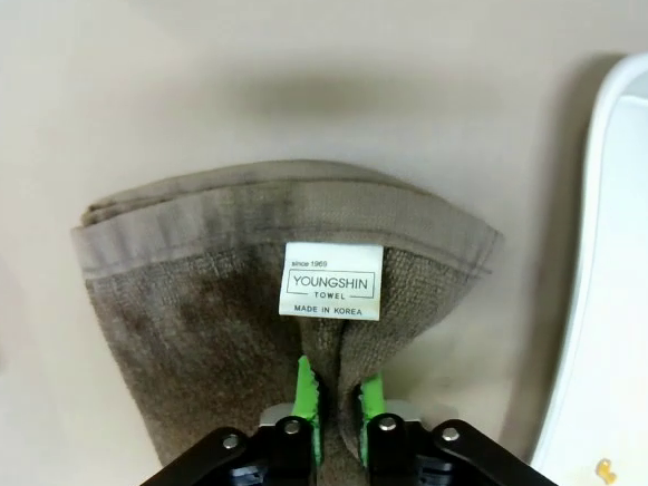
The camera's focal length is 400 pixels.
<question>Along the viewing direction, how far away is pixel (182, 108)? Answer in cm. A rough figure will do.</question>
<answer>14 cm</answer>
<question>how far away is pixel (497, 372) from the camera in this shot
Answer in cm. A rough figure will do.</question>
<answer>17 cm</answer>
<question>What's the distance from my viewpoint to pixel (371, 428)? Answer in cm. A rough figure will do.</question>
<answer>10 cm</answer>
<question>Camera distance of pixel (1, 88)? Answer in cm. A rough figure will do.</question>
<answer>13 cm</answer>
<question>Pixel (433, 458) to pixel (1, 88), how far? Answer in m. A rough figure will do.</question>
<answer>0.22 m</answer>
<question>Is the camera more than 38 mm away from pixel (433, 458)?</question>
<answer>yes</answer>
